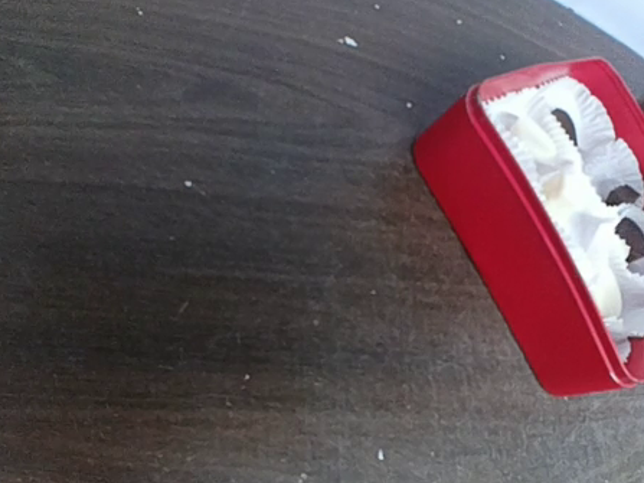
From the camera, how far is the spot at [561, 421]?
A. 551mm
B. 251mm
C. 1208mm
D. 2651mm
B
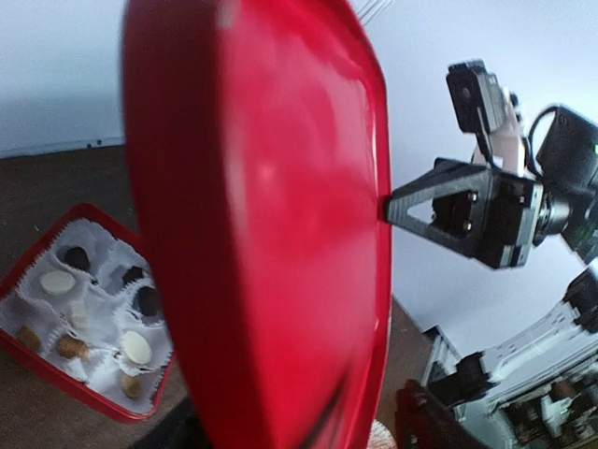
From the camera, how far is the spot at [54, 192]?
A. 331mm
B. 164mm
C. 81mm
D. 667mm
A
